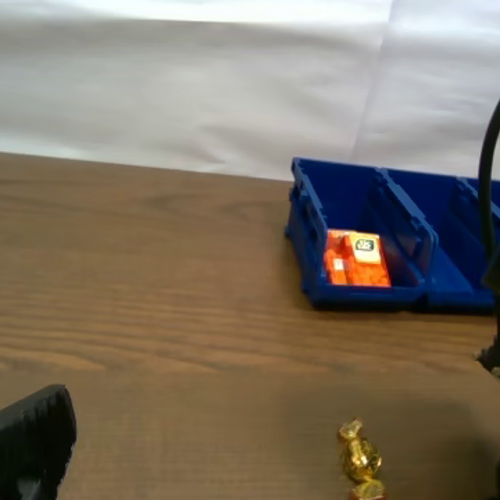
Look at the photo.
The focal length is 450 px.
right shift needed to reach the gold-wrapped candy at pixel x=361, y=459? Yes
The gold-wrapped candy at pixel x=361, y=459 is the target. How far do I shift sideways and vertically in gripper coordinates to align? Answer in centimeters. 4.0 to the right / 15.7 down
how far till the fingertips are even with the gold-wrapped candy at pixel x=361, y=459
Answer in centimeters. 11.7
